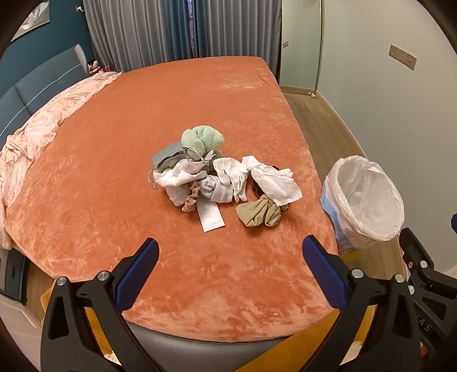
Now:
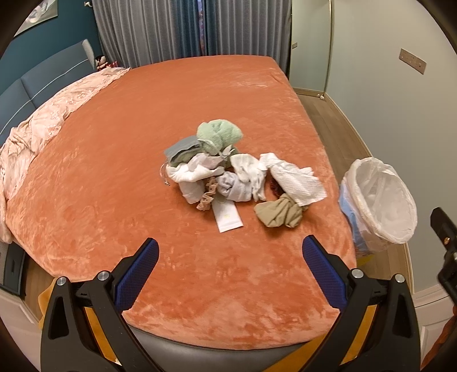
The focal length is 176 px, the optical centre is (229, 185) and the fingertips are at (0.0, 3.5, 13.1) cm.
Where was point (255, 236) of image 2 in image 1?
[236, 235]
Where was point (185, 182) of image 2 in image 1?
[170, 187]
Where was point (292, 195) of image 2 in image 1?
[270, 196]
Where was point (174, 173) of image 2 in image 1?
[160, 179]
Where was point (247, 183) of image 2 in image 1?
[228, 185]
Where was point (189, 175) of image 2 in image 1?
[173, 180]
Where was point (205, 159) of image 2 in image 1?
[188, 165]
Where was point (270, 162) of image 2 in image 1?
[250, 165]
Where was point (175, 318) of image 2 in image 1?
[164, 312]
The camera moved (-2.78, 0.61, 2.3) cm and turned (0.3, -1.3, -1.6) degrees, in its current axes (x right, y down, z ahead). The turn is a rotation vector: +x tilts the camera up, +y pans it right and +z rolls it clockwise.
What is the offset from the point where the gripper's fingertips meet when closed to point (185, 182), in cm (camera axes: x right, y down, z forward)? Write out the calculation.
In image 1: (170, 187)
Lens distortion: too large to triangulate
Depth ≈ 30.4 cm
Right of the camera ≈ -7.8 cm
Down from the camera ≈ -0.5 cm
From the fingertips = (right, down, depth) - fingertips = (-7.8, -0.5, 30.4) - (0.0, 3.5, 13.1) = (-7.8, -4.0, 17.3) cm
Between the fingers? no
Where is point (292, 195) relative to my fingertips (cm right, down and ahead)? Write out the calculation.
In image 1: (270, 196)
Lens distortion: too large to triangulate
Depth ≈ 29.4 cm
Right of the camera ≈ 11.1 cm
Down from the camera ≈ 1.7 cm
From the fingertips = (right, down, depth) - fingertips = (11.1, 1.7, 29.4) - (0.0, 3.5, 13.1) = (11.1, -1.8, 16.3) cm
Between the fingers? no
